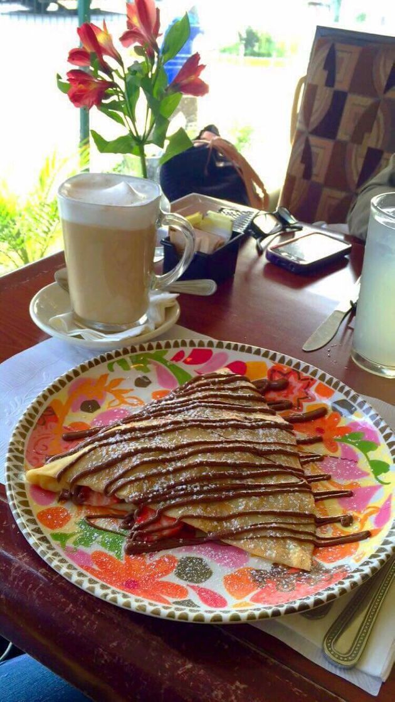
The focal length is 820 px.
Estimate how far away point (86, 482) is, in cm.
54.1
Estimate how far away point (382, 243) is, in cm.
68.3
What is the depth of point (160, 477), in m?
0.546
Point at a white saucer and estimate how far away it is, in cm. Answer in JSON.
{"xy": [61, 305], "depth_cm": 73.8}
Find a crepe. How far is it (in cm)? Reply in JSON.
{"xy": [199, 470], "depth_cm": 55.1}
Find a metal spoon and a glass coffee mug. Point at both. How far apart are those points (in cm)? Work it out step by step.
Metal spoon: at (173, 288), depth ≈ 79.6 cm
Glass coffee mug: at (115, 247), depth ≈ 68.1 cm
Gap across the image ≈ 5.1 cm
Depth gap = 79.6 - 68.1 = 11.5 cm
Distance = sqrt(gap across the image^2 + depth gap^2) = sqrt(5.1^2 + 11.5^2) = 12.6 cm
